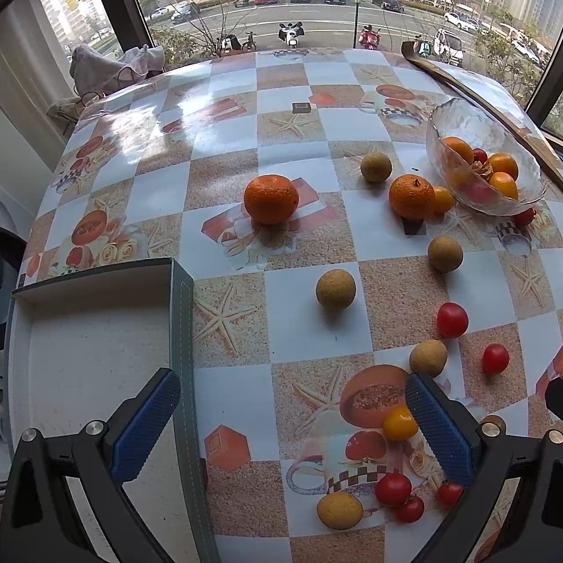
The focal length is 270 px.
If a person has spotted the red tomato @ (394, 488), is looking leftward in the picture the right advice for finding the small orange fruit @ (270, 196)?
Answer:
Yes.
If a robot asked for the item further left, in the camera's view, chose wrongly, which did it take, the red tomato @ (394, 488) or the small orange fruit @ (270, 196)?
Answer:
The red tomato.
